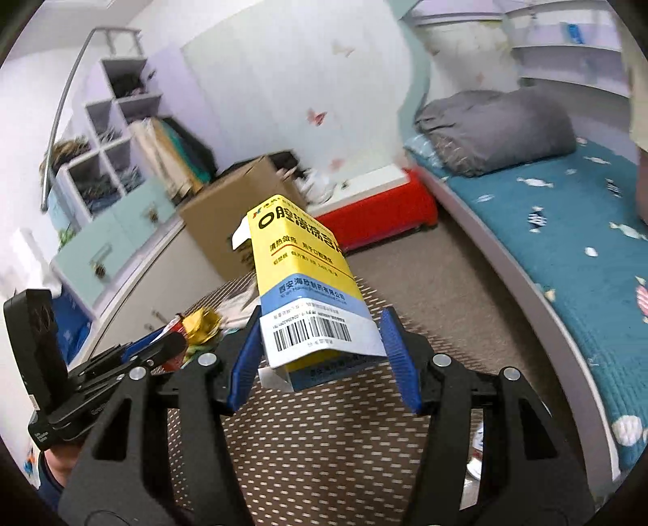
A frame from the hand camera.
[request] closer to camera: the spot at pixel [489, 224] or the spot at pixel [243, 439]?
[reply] The spot at pixel [243, 439].
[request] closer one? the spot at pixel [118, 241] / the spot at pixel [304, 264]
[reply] The spot at pixel [304, 264].
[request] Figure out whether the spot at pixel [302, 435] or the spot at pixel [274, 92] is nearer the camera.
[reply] The spot at pixel [302, 435].
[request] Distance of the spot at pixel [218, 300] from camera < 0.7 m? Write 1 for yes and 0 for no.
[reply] 1
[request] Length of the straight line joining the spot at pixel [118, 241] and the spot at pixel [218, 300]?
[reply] 0.729 m.
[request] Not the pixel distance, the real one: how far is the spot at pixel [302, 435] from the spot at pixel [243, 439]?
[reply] 0.080 m.
